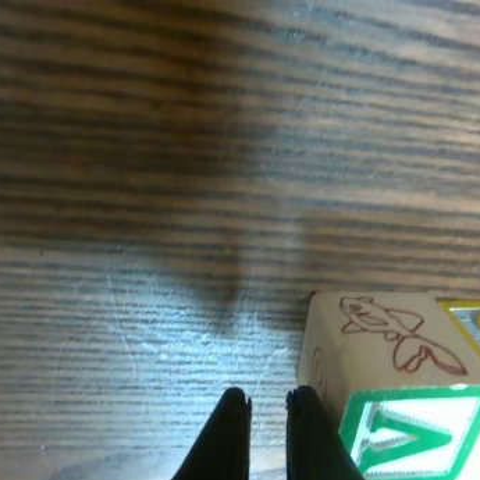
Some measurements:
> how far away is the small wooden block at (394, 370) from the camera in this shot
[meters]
0.083
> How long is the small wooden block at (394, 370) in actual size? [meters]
0.044
